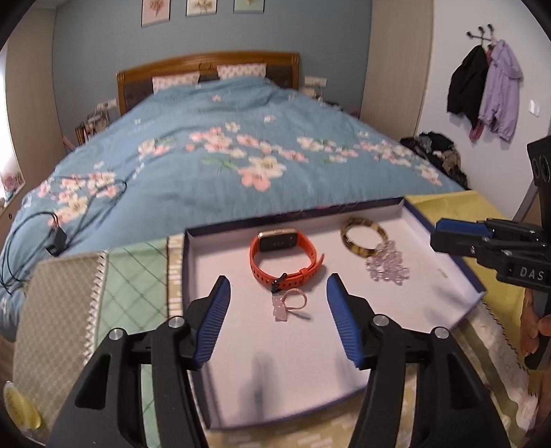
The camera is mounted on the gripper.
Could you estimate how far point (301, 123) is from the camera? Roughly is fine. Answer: I'd estimate 96 cm.
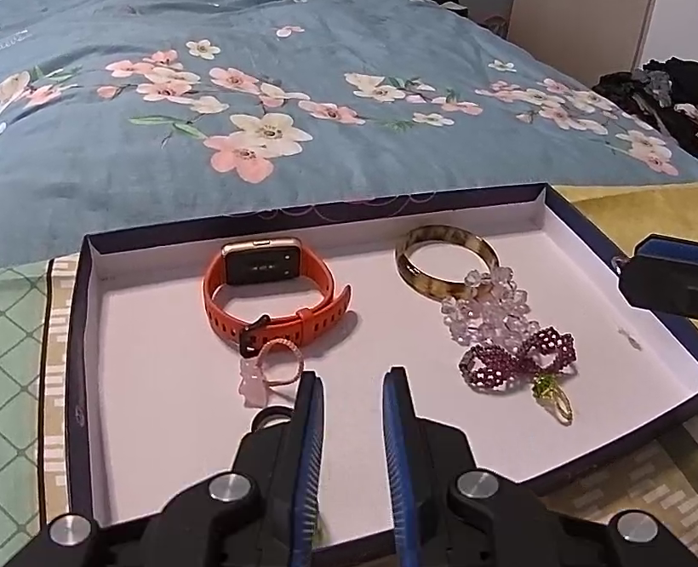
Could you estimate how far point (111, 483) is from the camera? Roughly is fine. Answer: I'd estimate 18 cm.
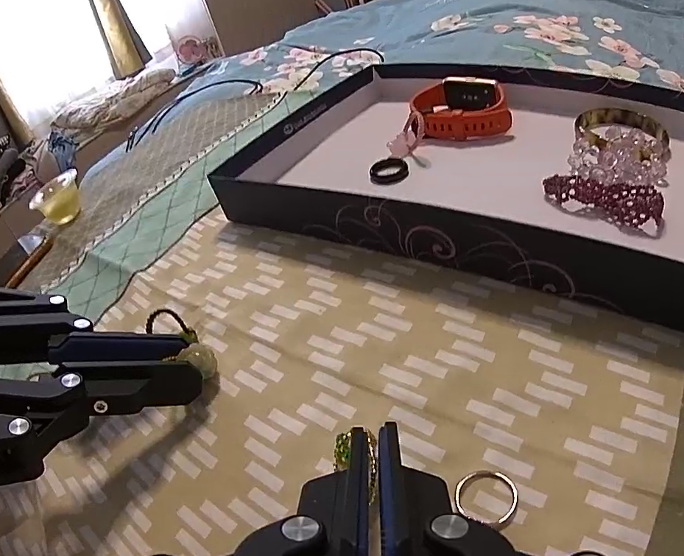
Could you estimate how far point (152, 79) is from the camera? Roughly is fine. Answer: I'd estimate 204 cm.
